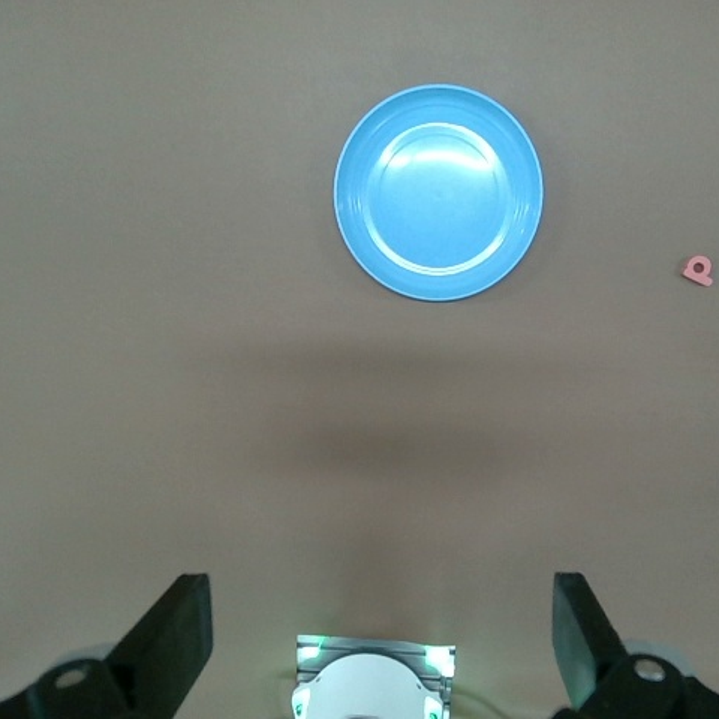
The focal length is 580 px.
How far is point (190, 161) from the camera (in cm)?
56.1
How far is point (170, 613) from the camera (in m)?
0.13
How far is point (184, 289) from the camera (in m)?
0.59
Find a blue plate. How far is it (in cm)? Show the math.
Location: (438, 186)
Edge pixels: (438, 86), (438, 300)
Apparent span = 300 - 86 = 214 px
Actual span ≈ 19.7 cm
Distance = focal length · actual span / apparent span = 580 · 19.7 / 214 = 53.4 cm
